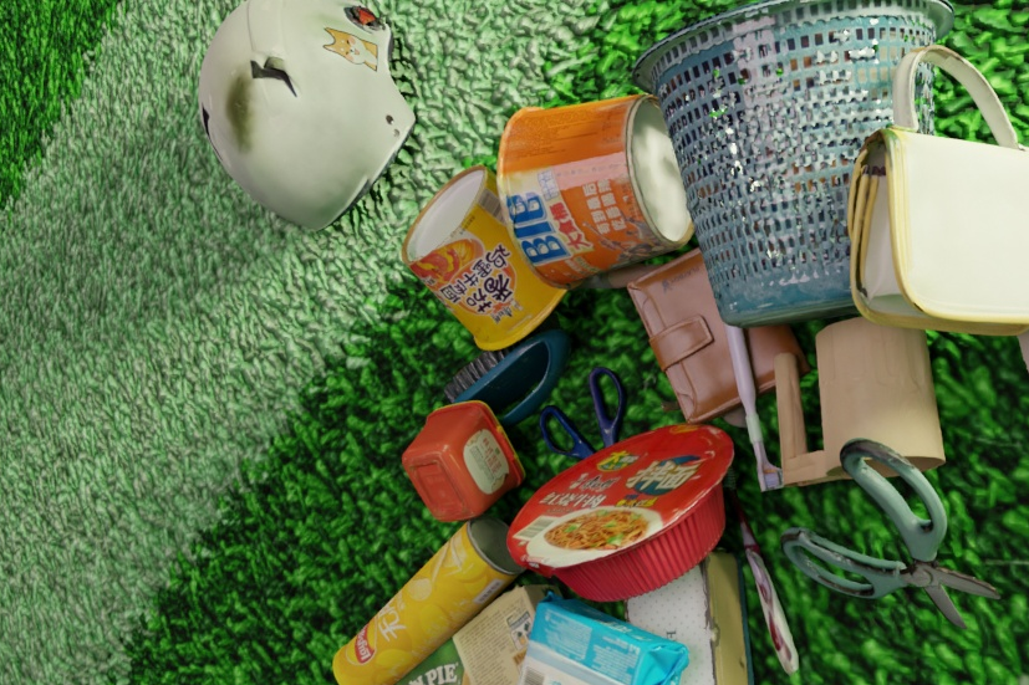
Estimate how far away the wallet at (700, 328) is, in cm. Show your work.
Edge pixels: (671, 261), (739, 405)
Real size ≈ 12.8 cm
Size in the image = √((739 − 671)² + (405 − 261)²) = 159 px
Focal length ≈ 1140 px
Distance from the camera = focal length × real size ÷ size in the image = 1140 × 12.8 ÷ 159 = 91.8 cm
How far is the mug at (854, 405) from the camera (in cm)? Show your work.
Edge pixels: (776, 402), (936, 402)
Real size ≈ 11.7 cm
Size in the image = 936 − 776 = 160 px
Distance from the camera = focal length × real size ÷ size in the image = 1140 × 11.7 ÷ 160 = 83.4 cm
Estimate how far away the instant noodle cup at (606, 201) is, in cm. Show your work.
Edge pixels: (526, 108), (576, 285)
Real size ≈ 14.7 cm
Size in the image = √((576 − 526)² + (285 − 108)²) = 184 px
Distance from the camera = focal length × real size ÷ size in the image = 1140 × 14.7 ÷ 184 = 91.1 cm
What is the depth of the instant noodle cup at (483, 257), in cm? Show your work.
Edge pixels: (432, 197), (536, 328)
Real size ≈ 14.6 cm
Size in the image = √((536 − 432)² + (328 − 197)²) = 167 px
Distance from the camera = focal length × real size ÷ size in the image = 1140 × 14.6 ÷ 167 = 99.7 cm
